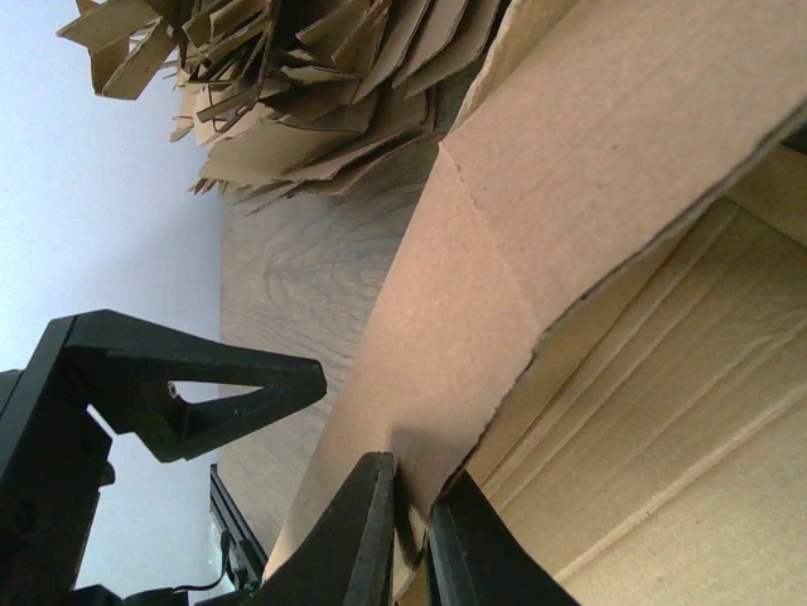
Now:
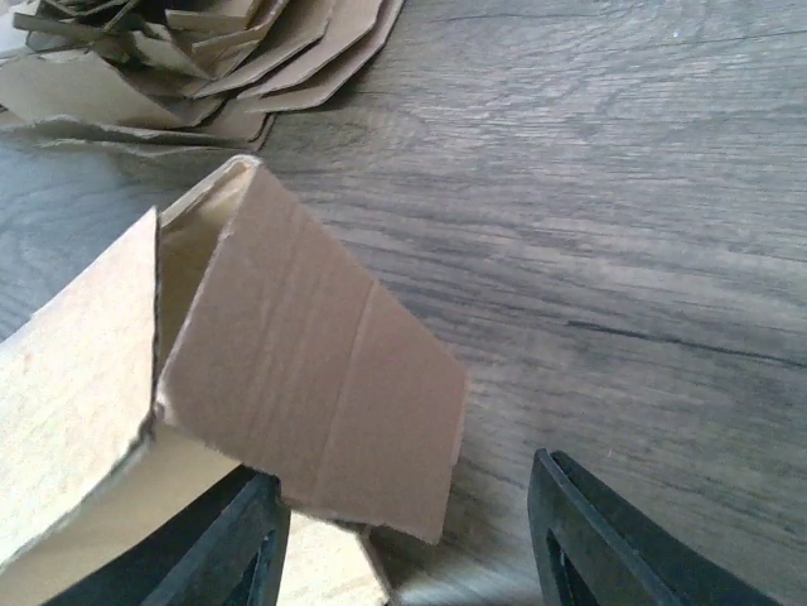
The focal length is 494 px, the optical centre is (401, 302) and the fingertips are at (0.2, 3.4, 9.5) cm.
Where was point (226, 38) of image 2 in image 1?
[356, 31]
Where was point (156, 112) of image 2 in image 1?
[329, 138]
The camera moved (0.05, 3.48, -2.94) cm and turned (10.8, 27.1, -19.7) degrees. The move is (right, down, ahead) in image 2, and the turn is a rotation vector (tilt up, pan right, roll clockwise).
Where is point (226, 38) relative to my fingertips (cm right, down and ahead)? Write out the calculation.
Same point in image 1: (356, 31)
Lens distortion: small
Without the rotation = (356, 31) rotated by (-10.8, -27.1, 19.7) degrees = (200, 78)
Disparity in y = 78 - 38 = 40 px
Pixels from centre = 78 - 302 = -224 px
Depth = (focal length × move down - pixels from centre × move ahead) / disparity = (494 × 3.48 - (-224) × (-2.94)) / 40 = (1719.12 - 658.56) / 40 = 1060.56 / 40 = 26.5 cm
Right of the camera ≈ -9.5 cm
Down from the camera ≈ -14.4 cm
From the fingertips = (right, down, depth) - fingertips = (-9.5, -14.4, 26.5) - (0.2, 3.4, 9.5) = (-9.7, -17.8, 17.0) cm
Is that point where the fingertips would close? no
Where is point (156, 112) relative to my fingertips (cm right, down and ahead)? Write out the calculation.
Same point in image 1: (329, 138)
Lens distortion: small
Without the rotation = (329, 138) rotated by (-10.8, -27.1, 19.7) degrees = (124, 158)
Disparity in y = 158 - 112 = 46 px
Pixels from centre = 158 - 302 = -144 px
Depth = (focal length × move down - pixels from centre × move ahead) / disparity = (494 × 3.48 - (-144) × (-2.94)) / 46 = (1719.12 - 423.36) / 46 = 1295.76 / 46 = 28.2 cm
Right of the camera ≈ -14.1 cm
Down from the camera ≈ -11.0 cm
From the fingertips = (right, down, depth) - fingertips = (-14.1, -11.0, 28.2) - (0.2, 3.4, 9.5) = (-14.3, -14.4, 18.7) cm
Is that point where the fingertips would close? no
